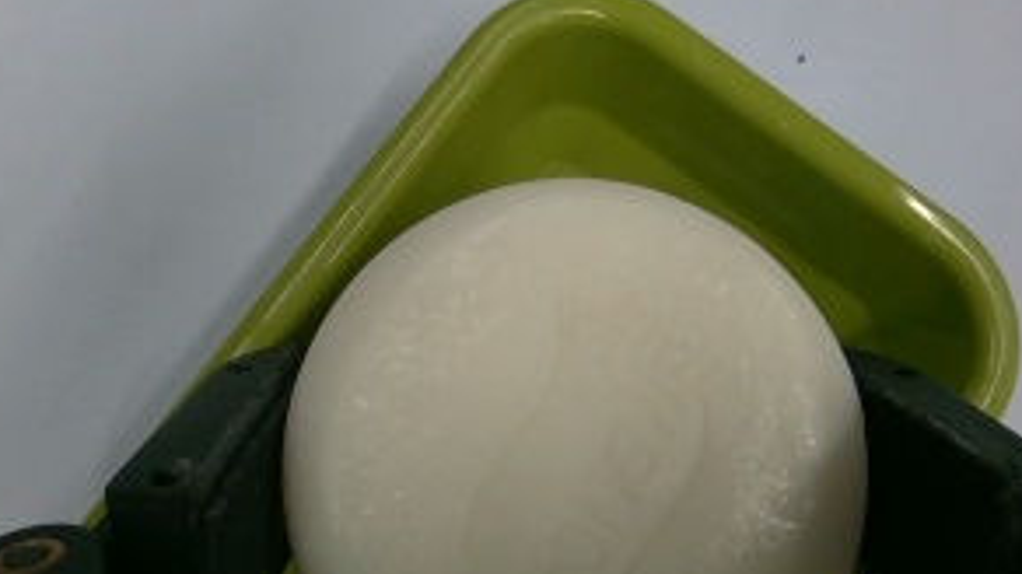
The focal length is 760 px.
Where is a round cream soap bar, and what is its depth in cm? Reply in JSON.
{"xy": [579, 425], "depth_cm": 7.6}
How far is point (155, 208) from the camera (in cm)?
14.0
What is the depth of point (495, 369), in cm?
7.7
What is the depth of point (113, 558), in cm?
6.7
